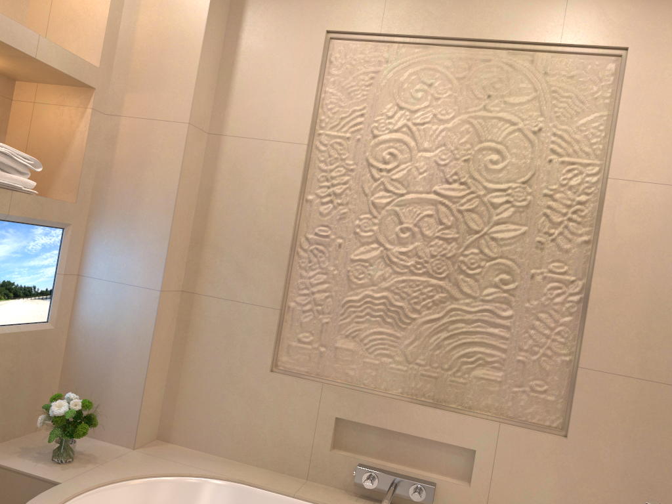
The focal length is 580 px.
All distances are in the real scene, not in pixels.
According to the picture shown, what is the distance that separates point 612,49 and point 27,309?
2235mm

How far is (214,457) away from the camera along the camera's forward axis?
7.32 ft

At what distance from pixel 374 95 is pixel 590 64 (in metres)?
0.76

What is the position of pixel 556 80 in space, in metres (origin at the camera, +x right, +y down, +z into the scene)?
(0.77, -0.60, 2.03)

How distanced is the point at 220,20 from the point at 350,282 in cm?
115

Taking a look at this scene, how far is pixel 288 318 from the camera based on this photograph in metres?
2.23

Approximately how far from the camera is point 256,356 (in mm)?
2229

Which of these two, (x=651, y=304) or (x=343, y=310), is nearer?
(x=651, y=304)

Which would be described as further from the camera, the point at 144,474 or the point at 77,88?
the point at 77,88

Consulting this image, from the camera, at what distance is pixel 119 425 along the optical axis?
7.20ft

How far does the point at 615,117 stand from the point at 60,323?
2.15 meters

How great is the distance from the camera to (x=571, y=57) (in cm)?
202

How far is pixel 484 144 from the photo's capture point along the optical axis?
2085mm

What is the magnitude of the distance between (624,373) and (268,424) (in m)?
1.26

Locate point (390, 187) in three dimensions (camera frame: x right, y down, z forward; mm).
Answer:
(201, -240, 2163)

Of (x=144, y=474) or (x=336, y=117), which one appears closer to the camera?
(x=144, y=474)

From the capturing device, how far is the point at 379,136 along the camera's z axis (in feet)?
7.16

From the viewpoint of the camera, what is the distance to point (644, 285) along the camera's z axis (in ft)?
6.24

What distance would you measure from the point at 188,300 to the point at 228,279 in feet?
0.63

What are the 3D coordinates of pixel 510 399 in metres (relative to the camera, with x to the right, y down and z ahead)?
(0.60, 0.51, 2.01)

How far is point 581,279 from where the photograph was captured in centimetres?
198
